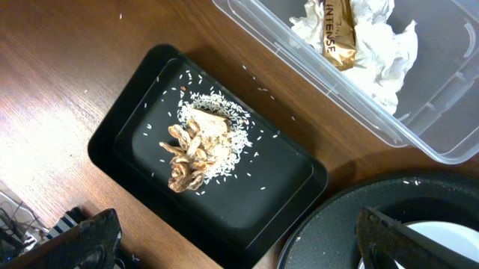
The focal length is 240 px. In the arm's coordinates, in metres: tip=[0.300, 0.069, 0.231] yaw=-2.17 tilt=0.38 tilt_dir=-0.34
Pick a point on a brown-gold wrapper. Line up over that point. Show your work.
Brown-gold wrapper: pixel (340, 40)
Going straight down, the gripper lands at: (257, 145)
Error right in the image ~ 0.093 m
Error up in the image ~ 0.126 m
Image right, in the arm's axes = (cos(yaw), sin(yaw)) = (cos(-2.17), sin(-2.17)) = (-0.564, -0.826)
Image up, in the arm's axes = (-sin(yaw), cos(yaw)) = (0.826, -0.564)
Move = error right * image right + error up * image up = 0.093 * (-0.564, -0.826) + 0.126 * (0.826, -0.564) = (0.052, -0.148) m
New position = tip + move = (0.300, 0.069) + (0.052, -0.148) = (0.352, -0.079) m
Distance to move = sqrt(0.052**2 + (-0.148)**2) = 0.157 m
Lined up already (within 0.02 m)? 0.157 >= 0.02, so no
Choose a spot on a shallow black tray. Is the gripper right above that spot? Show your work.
Shallow black tray: pixel (233, 220)
Going straight down, the gripper lands at: (257, 145)
Error right in the image ~ -0.032 m
Error up in the image ~ -0.109 m
Image right, in the arm's axes = (cos(yaw), sin(yaw)) = (cos(-2.17), sin(-2.17)) = (-0.564, -0.826)
Image up, in the arm's axes = (-sin(yaw), cos(yaw)) = (0.826, -0.564)
Move = error right * image right + error up * image up = -0.032 * (-0.564, -0.826) + (-0.109) * (0.826, -0.564) = (-0.072, 0.088) m
New position = tip + move = (0.300, 0.069) + (-0.072, 0.088) = (0.228, 0.157) m
Distance to move = sqrt((-0.072)**2 + 0.088**2) = 0.114 m
Lined up (within 0.02 m)? 0.114 >= 0.02, so no
